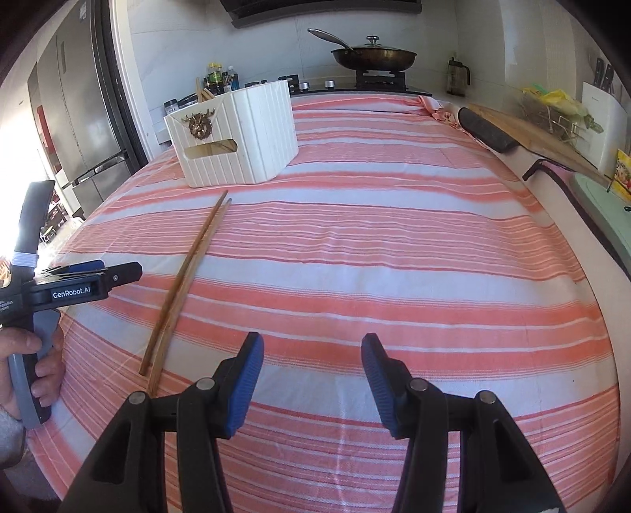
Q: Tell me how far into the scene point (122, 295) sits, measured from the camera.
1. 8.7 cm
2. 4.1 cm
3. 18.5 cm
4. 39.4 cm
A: 3. 18.5 cm
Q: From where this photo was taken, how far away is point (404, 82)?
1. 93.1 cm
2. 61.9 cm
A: 2. 61.9 cm
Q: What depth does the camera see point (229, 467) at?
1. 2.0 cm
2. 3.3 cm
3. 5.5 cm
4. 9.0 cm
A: 4. 9.0 cm
